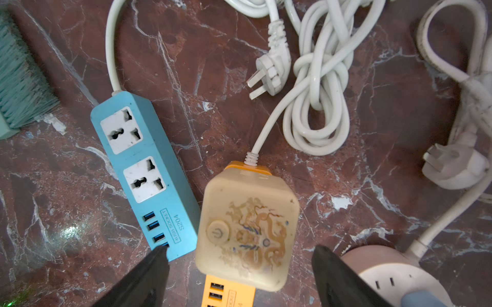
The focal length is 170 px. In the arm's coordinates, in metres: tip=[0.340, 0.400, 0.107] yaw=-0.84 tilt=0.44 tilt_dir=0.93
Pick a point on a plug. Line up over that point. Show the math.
Plug: at (247, 233)
Going straight down, the gripper lands at: (242, 248)
Gap right in the picture ~ 0.002 m
Gap up in the picture ~ 0.009 m
Picture right, in the arm's axes = (cos(yaw), sin(yaw)) = (cos(-0.84), sin(-0.84)) = (0.667, -0.745)
Picture up, in the arm's axes = (-sin(yaw), cos(yaw)) = (0.745, 0.667)
Move = gap right * picture right + gap up * picture up = 0.002 * (0.667, -0.745) + 0.009 * (0.745, 0.667) = (0.008, 0.005) m
Target = tip + move = (0.340, 0.400) + (0.008, 0.005) = (0.348, 0.405) m
Length of the move = sqrt(0.008**2 + 0.005**2) = 0.009 m
Lined up before moving (within 0.02 m)? 0.009 < 0.02, so yes
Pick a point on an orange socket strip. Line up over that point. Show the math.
Orange socket strip: at (228, 292)
Going straight down, the gripper lands at: (242, 248)
Gap right in the picture ~ -0.019 m
Gap up in the picture ~ -0.076 m
Picture right, in the arm's axes = (cos(yaw), sin(yaw)) = (cos(-0.84), sin(-0.84)) = (0.667, -0.745)
Picture up, in the arm's axes = (-sin(yaw), cos(yaw)) = (0.745, 0.667)
Move = gap right * picture right + gap up * picture up = -0.019 * (0.667, -0.745) + (-0.076) * (0.745, 0.667) = (-0.069, -0.037) m
Target = tip + move = (0.340, 0.400) + (-0.069, -0.037) = (0.271, 0.363) m
Length of the move = sqrt((-0.069)**2 + (-0.037)**2) = 0.078 m
Lined up before moving (within 0.02 m)? 0.078 >= 0.02, so no
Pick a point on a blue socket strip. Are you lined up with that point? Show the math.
Blue socket strip: at (143, 170)
Going straight down, the gripper lands at: (242, 248)
Gap right in the picture ~ -0.101 m
Gap up in the picture ~ 0.034 m
Picture right, in the arm's axes = (cos(yaw), sin(yaw)) = (cos(-0.84), sin(-0.84)) = (0.667, -0.745)
Picture up, in the arm's axes = (-sin(yaw), cos(yaw)) = (0.745, 0.667)
Move = gap right * picture right + gap up * picture up = -0.101 * (0.667, -0.745) + 0.034 * (0.745, 0.667) = (-0.042, 0.098) m
Target = tip + move = (0.340, 0.400) + (-0.042, 0.098) = (0.298, 0.498) m
Length of the move = sqrt((-0.042)**2 + 0.098**2) = 0.107 m
Lined up (within 0.02 m)? 0.107 >= 0.02, so no
